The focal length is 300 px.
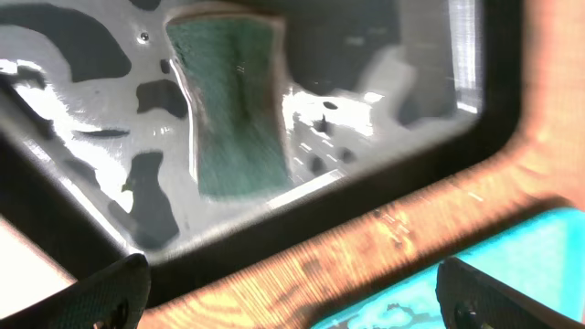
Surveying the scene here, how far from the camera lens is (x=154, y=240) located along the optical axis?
7.82 inches

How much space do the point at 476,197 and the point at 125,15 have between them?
10.83 inches

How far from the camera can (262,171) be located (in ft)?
0.526

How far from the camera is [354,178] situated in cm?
20.5

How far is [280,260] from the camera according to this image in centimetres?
23.6

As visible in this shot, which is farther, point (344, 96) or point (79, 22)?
point (344, 96)

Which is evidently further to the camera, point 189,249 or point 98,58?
point 189,249

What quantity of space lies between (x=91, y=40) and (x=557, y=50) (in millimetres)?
279

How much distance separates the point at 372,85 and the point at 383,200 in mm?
71

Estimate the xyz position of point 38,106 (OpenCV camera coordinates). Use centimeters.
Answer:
(-12.8, -3.0, 14.8)

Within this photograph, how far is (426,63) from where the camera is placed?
0.583 ft

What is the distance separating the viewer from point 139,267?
0.293 feet

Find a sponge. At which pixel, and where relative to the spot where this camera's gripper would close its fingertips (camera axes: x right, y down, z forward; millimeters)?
[232,109], offset (-29, -61, 49)

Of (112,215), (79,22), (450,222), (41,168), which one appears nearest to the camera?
(79,22)

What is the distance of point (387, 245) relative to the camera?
252 millimetres

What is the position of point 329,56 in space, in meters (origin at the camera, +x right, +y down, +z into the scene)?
(0.020, -0.061, 0.165)

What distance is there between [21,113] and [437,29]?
0.226 metres

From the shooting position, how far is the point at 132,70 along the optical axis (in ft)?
0.491
